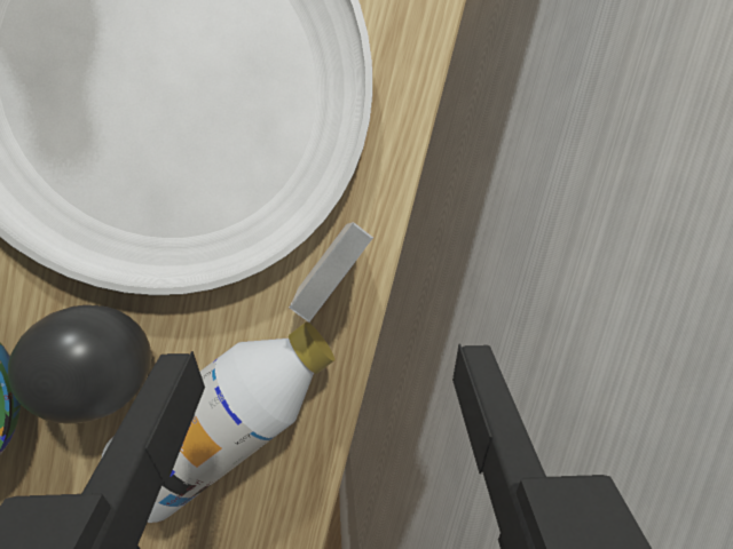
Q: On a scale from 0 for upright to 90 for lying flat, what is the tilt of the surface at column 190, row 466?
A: Roughly 79 deg
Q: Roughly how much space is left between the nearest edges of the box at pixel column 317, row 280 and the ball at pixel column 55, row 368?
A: Roughly 9.3 cm
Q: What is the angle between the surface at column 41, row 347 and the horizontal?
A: Roughly 35 deg
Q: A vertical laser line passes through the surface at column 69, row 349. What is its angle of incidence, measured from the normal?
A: Roughly 36 deg
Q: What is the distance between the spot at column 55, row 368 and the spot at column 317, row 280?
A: Roughly 13.8 cm
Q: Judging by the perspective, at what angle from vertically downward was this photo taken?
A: Roughly 9 deg
